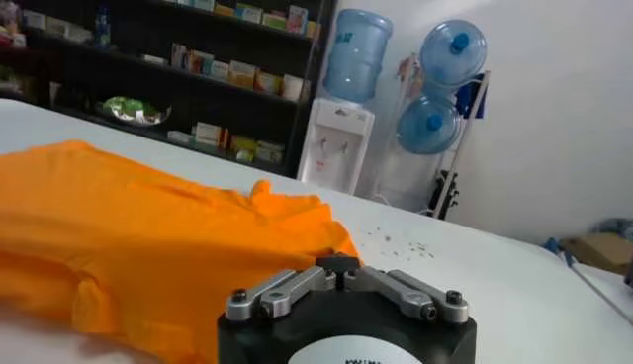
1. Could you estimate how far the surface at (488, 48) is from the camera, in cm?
168.9 cm
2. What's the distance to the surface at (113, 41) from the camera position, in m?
1.948 m
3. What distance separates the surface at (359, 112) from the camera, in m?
1.506 m
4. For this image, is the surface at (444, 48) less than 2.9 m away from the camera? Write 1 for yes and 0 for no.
1
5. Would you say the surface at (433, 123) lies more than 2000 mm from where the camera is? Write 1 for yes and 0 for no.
0
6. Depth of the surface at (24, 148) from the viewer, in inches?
20.0 in
